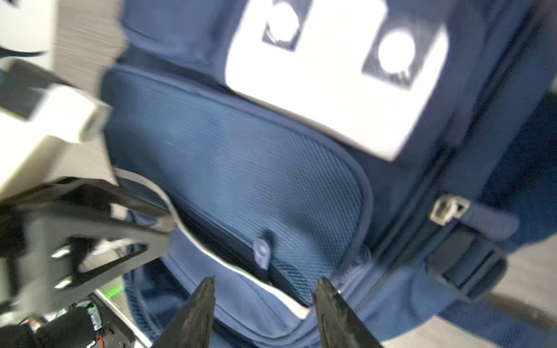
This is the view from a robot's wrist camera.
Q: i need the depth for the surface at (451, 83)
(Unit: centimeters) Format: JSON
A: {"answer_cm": 8.3}
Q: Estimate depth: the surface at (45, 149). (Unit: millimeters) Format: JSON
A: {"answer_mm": 122}
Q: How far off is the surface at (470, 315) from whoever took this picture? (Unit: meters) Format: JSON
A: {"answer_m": 0.148}
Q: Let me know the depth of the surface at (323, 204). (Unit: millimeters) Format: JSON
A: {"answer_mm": 110}
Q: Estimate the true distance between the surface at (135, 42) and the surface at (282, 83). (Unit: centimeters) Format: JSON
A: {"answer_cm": 12.9}
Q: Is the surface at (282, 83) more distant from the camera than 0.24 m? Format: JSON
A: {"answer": false}
